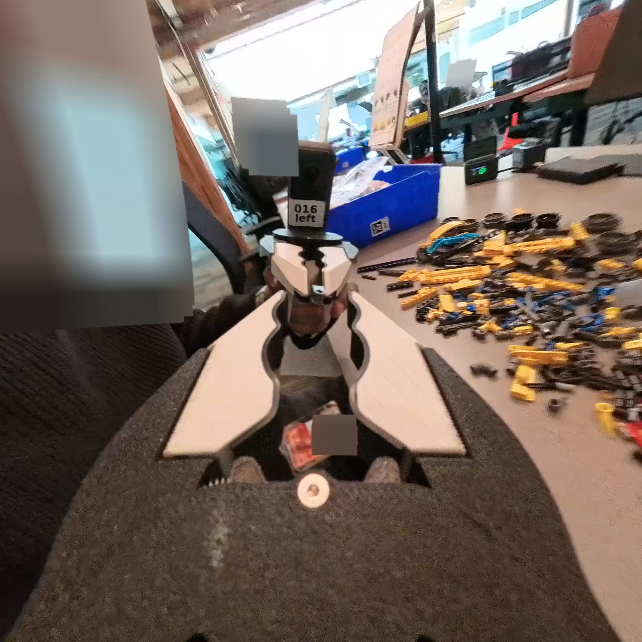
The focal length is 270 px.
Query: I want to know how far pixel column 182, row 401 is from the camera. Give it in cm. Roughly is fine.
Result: 7 centimetres
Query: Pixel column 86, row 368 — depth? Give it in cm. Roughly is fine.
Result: 20 centimetres
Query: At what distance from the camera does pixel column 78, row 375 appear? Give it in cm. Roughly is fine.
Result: 19 centimetres
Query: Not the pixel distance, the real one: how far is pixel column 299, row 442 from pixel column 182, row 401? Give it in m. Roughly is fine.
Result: 0.20 metres
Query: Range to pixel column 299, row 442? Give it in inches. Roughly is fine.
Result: 10 inches
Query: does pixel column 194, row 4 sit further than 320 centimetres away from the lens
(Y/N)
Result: Y
